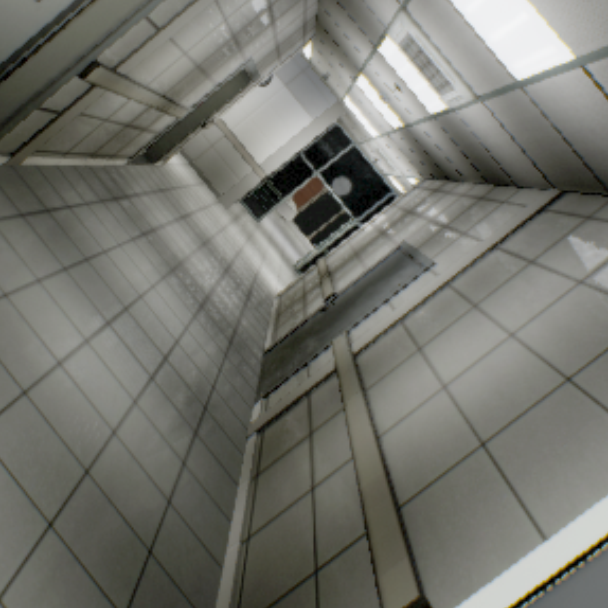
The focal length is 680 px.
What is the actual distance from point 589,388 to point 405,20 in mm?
3595

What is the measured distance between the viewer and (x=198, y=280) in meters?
8.02

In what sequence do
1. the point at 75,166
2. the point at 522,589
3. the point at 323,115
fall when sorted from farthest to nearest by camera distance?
the point at 323,115 > the point at 75,166 > the point at 522,589

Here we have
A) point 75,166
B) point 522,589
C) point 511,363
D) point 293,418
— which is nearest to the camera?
point 522,589

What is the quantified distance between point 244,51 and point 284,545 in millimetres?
5740

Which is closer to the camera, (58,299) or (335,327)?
(58,299)

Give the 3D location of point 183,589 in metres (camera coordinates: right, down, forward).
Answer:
(-0.62, 1.38, 3.66)

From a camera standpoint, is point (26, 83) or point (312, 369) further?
point (312, 369)

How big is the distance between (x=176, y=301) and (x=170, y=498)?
2880 mm

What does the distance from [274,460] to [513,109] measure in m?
3.12

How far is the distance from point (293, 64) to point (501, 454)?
39.1 feet

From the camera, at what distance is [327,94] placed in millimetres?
13765

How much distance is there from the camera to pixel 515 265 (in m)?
4.99

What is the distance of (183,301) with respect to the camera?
6.91m

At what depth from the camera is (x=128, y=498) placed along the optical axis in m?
3.70

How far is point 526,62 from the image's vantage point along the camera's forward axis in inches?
165

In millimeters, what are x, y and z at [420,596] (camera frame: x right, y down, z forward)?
(399, 1006, 2706)

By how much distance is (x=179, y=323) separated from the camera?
20.8 ft

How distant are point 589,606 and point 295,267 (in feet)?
51.9

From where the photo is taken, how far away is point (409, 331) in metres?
5.41

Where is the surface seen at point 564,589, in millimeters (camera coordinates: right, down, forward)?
(773, 831, 2327)

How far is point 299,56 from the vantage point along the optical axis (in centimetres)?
1359
